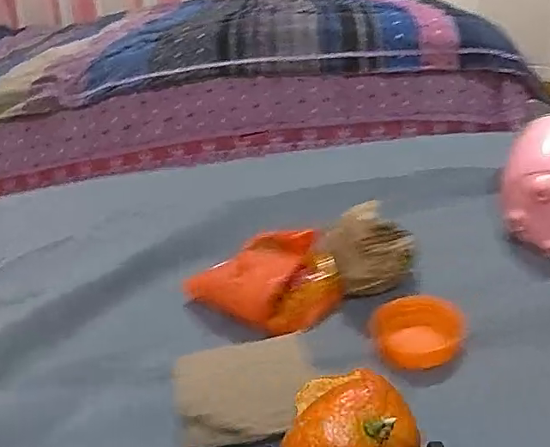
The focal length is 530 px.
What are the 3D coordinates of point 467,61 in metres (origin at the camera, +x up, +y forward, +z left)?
(0.374, 1.087, -0.407)

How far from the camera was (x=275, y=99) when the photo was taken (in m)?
1.154

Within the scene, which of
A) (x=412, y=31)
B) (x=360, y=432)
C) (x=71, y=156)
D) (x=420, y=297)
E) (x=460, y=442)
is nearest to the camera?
(x=360, y=432)

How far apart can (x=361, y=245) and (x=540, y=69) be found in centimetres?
263.0

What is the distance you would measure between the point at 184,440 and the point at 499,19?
262.4 cm

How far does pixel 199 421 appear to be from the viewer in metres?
0.189

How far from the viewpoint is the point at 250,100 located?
1.157 m

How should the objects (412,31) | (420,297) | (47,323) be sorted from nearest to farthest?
(420,297)
(47,323)
(412,31)

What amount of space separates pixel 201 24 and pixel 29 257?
40.69 inches

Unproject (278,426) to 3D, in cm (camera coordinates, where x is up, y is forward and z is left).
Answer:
(-7.2, 18.0, 0.0)

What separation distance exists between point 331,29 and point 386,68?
153mm

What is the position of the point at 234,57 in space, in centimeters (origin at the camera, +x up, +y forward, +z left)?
(37.0, 113.6, 9.5)

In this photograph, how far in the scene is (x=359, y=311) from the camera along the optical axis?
0.864ft

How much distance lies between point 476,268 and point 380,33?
37.58 inches

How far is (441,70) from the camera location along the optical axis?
1101 millimetres

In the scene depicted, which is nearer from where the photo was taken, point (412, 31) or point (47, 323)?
point (47, 323)

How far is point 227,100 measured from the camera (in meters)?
1.160

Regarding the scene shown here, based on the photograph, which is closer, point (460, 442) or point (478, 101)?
point (460, 442)

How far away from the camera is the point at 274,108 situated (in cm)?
116.3

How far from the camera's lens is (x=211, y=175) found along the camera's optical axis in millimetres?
423

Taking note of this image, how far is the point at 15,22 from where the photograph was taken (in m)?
2.891

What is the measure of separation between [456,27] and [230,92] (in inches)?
20.73

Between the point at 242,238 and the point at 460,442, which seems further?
the point at 242,238
